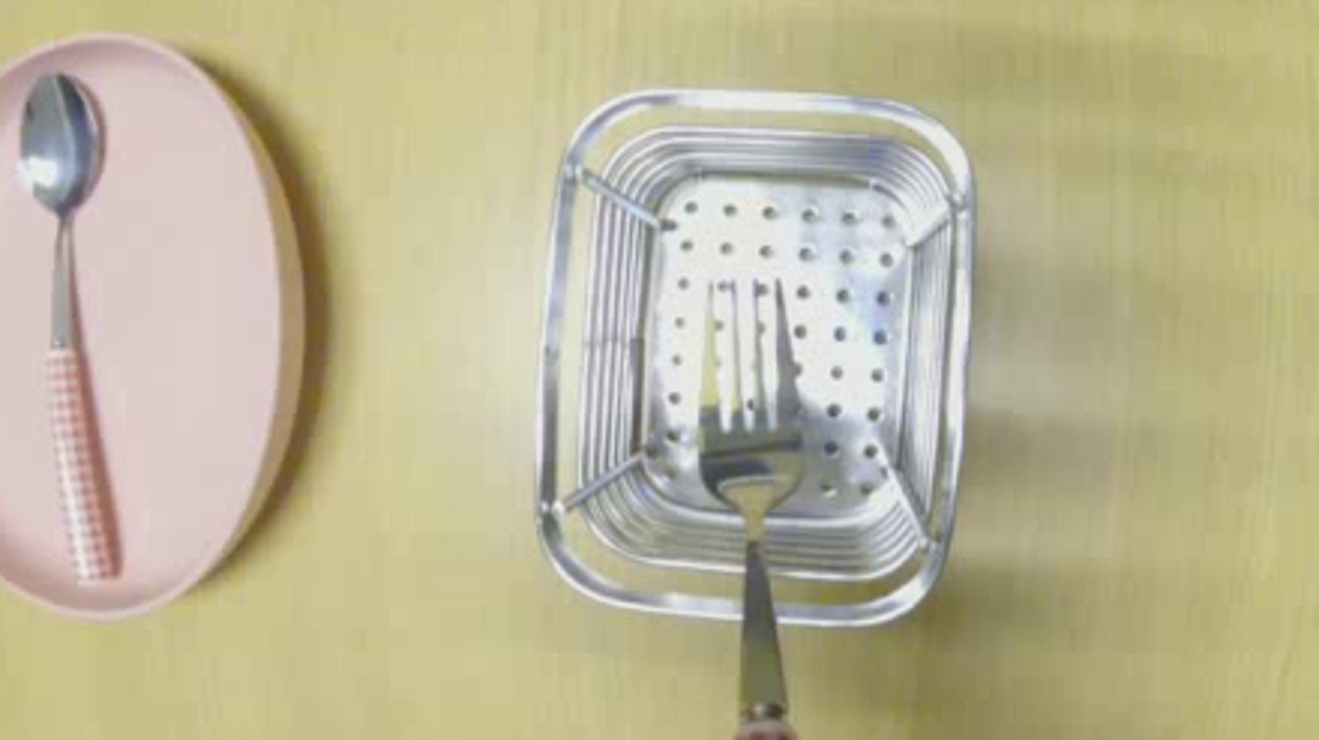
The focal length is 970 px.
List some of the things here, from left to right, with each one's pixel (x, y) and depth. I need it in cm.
1. spoon with checkered handle: [61, 142]; 25.3 cm
2. metal wire basket: [855, 217]; 26.5 cm

